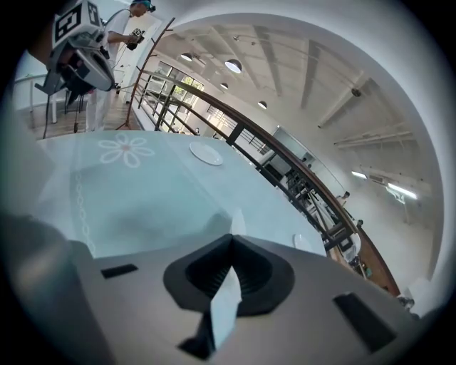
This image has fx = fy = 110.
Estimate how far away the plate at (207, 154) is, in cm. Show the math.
True size: about 16.0 cm
Edge pixels: (189, 143), (221, 163)
Size in the image = sqrt((221 - 189)^2 + (163 - 143)^2) = 38 px
Depth = focal length * true size / size in the image = 110 * 16.0 / 38 = 46.3 cm
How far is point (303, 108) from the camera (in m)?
4.474
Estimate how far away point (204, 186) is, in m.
0.300
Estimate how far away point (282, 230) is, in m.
0.368
